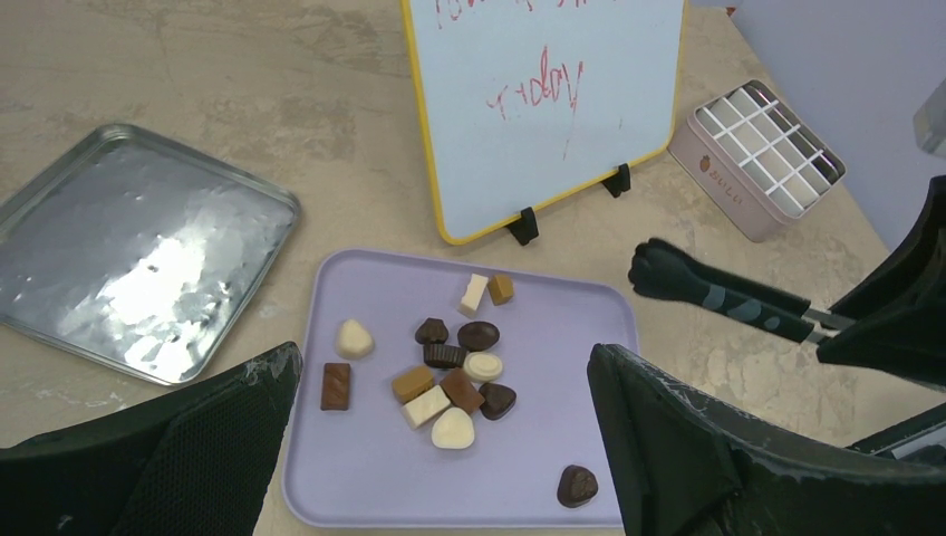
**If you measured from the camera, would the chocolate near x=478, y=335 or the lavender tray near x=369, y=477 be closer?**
Going with the lavender tray.

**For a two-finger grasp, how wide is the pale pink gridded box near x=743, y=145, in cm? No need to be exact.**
Just about 18 cm.

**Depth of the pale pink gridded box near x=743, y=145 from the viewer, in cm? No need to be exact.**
Looks like 60 cm.

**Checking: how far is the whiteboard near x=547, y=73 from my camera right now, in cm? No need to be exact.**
43 cm, roughly.

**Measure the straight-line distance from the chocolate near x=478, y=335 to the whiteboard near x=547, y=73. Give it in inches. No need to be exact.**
Just about 10 in.

